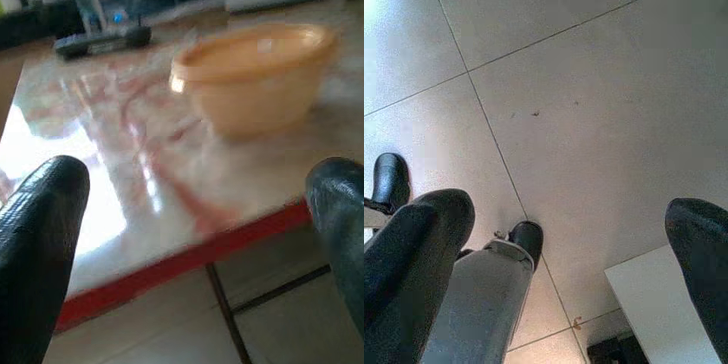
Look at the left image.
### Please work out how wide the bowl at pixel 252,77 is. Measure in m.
That'd be about 0.106 metres.

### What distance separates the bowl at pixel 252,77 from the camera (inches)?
9.3 inches or so.

